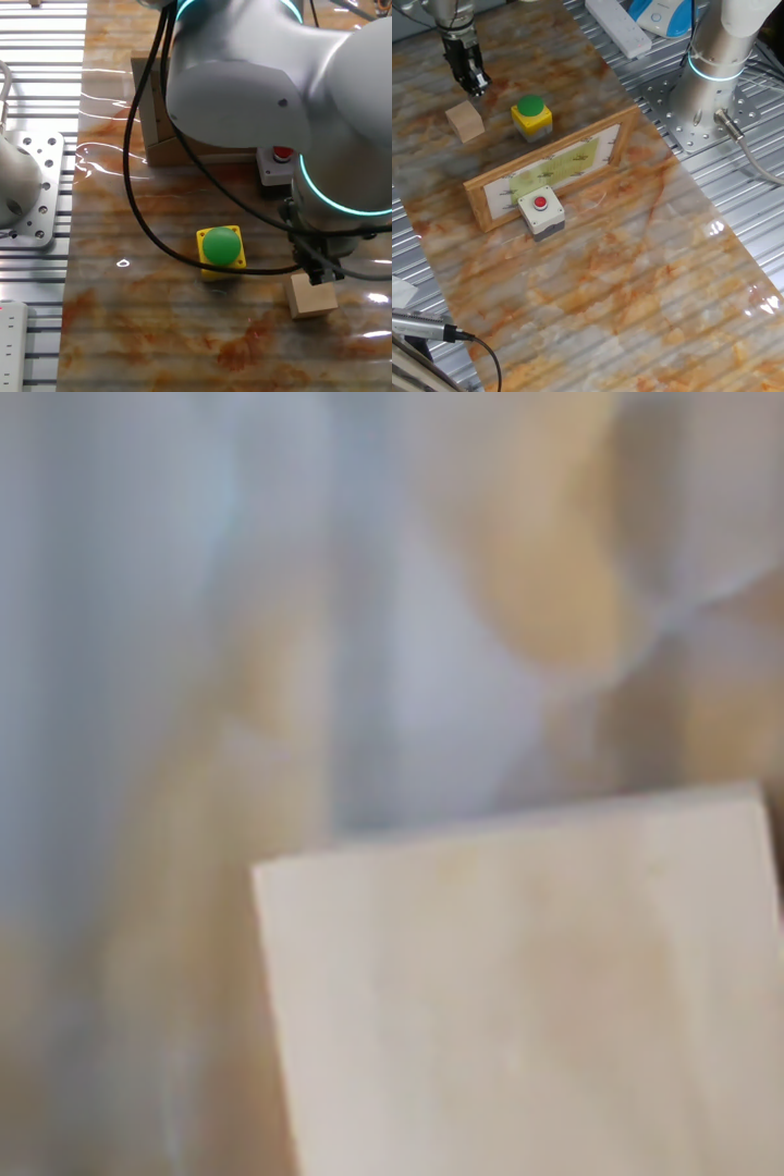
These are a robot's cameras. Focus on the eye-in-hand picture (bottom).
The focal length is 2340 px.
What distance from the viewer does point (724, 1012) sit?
259 millimetres

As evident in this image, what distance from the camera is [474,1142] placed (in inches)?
10.33

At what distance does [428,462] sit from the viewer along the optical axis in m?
0.320

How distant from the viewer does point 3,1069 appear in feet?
1.085

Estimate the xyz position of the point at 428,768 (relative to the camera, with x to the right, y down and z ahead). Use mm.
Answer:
(5, -2, 321)

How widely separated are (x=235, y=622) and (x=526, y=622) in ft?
0.130

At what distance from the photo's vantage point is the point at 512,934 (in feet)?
0.857

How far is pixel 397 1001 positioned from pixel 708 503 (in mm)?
92

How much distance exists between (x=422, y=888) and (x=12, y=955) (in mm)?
88

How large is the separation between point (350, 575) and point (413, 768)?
0.027 m

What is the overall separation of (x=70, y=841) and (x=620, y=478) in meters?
0.090

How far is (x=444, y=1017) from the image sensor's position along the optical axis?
0.262m

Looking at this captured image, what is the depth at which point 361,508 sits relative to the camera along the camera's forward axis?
0.321m

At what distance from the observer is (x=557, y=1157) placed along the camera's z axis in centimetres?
26.1

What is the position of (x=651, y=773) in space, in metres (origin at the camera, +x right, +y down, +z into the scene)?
(0.035, -0.001, 0.317)

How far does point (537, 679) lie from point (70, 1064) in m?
0.083

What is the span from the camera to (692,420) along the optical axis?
315 mm

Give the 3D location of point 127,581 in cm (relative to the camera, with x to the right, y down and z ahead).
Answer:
(-3.6, -2.8, 32.6)
